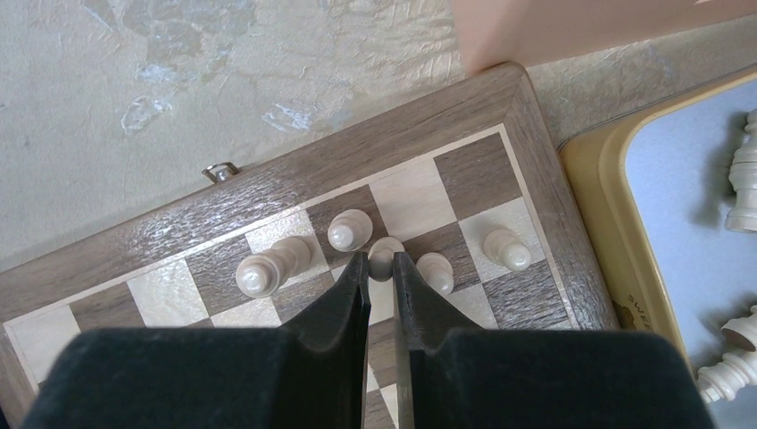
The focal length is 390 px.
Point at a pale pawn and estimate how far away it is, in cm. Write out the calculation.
Location: (266, 268)
Endpoints: (265, 251), (282, 284)
Apparent span = sqrt((282 - 265)^2 + (284 - 251)^2) = 37 px
Real span: about 1.3 cm
Distance = focal length * real span / apparent span = 390 * 1.3 / 37 = 13.7 cm
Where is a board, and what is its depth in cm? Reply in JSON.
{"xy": [455, 185], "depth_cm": 17.1}
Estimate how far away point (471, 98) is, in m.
0.168
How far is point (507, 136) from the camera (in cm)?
16.9
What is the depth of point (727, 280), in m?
0.195
